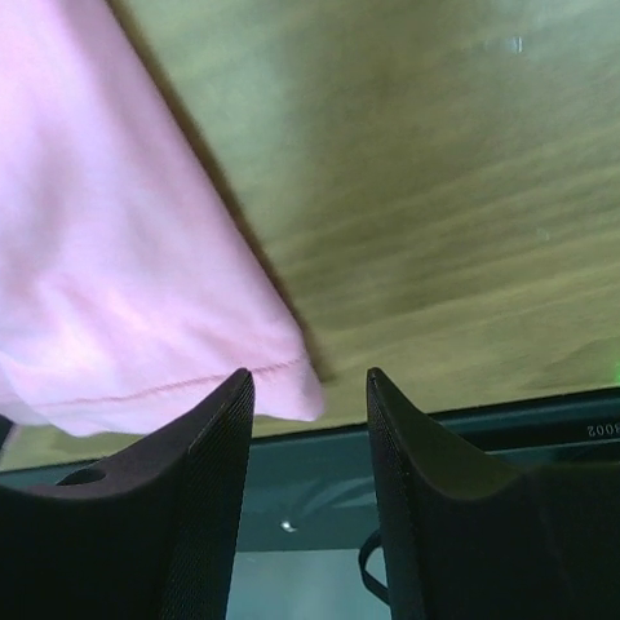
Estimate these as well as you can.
Depth of the pink cloth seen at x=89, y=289 from the viewer (cm)? Reply in plain English.
Answer: Maybe 16 centimetres.
Would lining up on the pink cloth mean heading right?
Answer: nope
